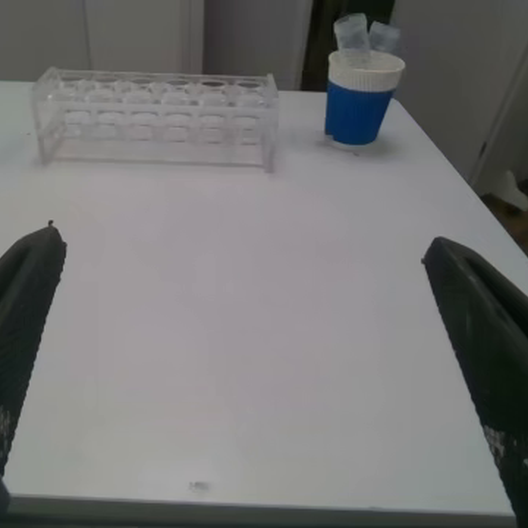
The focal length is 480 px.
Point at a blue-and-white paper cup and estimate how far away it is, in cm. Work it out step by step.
Position in the image: (360, 93)
Edge pixels: (327, 97), (388, 100)
Size in pixels = sqrt((388 - 327)^2 + (100 - 97)^2) = 61 px
Actual size ≈ 6.3 cm
Depth = focal length * actual size / size in pixels = 480 * 6.3 / 61 = 49.6 cm
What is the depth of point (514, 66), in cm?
136.7
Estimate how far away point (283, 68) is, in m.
1.21
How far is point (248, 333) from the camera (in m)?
0.31
